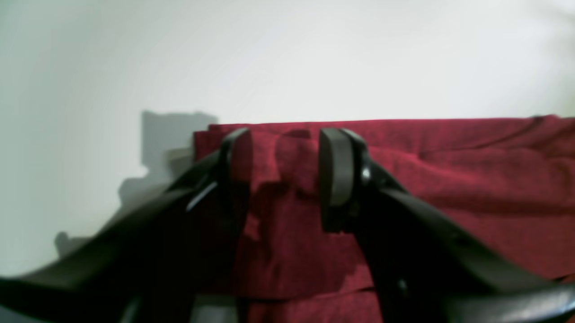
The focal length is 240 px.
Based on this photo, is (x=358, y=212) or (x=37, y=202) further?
(x=37, y=202)

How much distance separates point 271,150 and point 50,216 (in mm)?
124

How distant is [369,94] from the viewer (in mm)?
149

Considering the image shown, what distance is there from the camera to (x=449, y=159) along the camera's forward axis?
148 millimetres

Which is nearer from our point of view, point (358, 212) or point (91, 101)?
point (358, 212)

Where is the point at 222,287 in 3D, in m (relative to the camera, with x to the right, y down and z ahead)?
(-0.035, 0.062, 0.121)

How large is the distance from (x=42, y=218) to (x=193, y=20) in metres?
0.139

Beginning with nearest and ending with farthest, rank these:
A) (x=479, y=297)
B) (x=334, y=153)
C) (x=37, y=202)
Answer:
(x=479, y=297) < (x=334, y=153) < (x=37, y=202)

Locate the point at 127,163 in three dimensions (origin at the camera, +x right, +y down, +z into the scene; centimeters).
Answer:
(-9.2, 0.0, 13.5)

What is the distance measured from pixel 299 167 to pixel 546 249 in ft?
0.529

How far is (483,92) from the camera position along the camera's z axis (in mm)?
155

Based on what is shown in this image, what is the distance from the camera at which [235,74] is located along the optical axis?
14.5cm

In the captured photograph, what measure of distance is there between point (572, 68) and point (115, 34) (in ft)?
0.974

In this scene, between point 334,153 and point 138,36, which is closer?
point 334,153

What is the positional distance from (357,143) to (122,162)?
12.7 centimetres

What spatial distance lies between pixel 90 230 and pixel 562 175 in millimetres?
280

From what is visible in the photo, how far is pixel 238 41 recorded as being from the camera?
147mm

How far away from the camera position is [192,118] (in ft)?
0.460

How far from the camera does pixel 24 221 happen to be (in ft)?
0.420

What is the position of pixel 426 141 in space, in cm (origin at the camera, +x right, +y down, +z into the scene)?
(8.2, -1.4, 14.9)

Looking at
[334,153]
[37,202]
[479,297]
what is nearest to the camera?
[479,297]

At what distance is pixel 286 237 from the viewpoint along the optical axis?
0.129 meters

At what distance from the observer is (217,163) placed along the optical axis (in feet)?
0.283
